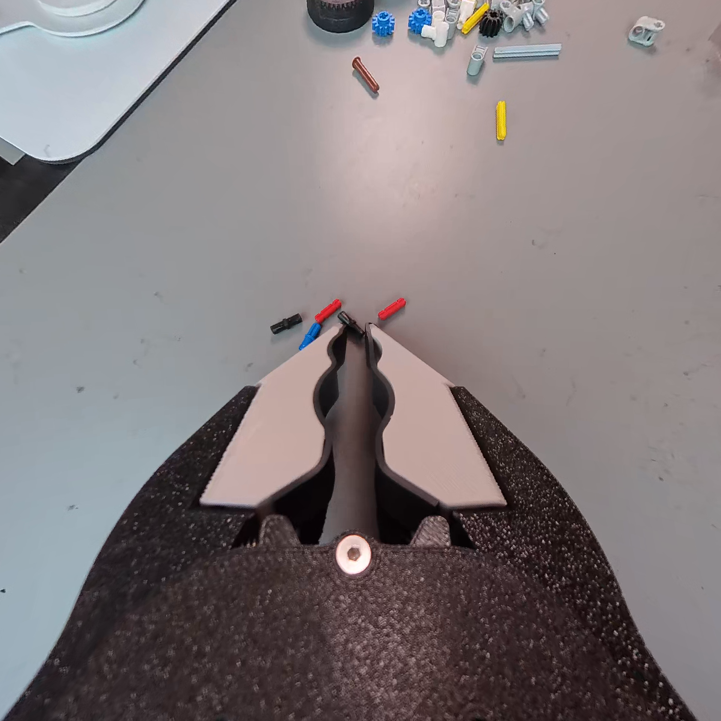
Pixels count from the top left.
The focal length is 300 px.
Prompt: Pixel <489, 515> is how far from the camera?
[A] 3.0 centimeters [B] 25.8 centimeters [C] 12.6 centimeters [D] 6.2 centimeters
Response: [D]

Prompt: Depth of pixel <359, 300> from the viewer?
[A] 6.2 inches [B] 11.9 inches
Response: [A]

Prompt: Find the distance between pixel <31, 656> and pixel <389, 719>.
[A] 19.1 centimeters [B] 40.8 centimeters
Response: [A]

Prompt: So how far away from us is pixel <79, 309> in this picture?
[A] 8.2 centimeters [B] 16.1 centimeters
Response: [B]

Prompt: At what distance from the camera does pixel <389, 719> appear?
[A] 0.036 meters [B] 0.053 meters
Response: [A]

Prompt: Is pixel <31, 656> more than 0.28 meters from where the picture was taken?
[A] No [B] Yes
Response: [A]

